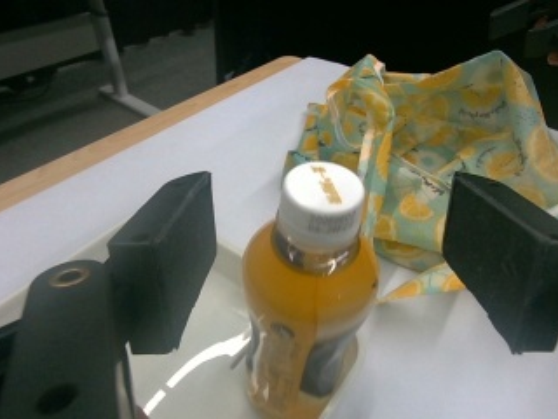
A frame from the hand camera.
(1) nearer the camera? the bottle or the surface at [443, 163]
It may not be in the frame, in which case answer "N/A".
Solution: the bottle
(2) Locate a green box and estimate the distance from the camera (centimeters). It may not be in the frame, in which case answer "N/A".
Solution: N/A
